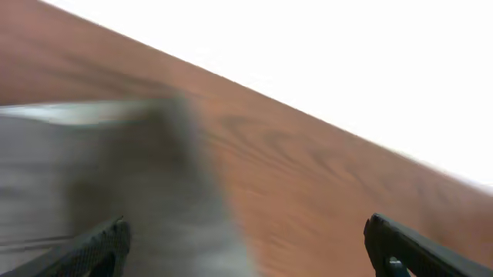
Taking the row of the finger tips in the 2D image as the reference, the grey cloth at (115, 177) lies above it.
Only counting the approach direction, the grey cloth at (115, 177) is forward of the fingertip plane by 0.192 meters.
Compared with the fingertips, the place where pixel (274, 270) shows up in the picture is lower.
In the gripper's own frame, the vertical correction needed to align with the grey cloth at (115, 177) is 0.112 meters down.
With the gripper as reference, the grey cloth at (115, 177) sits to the left.
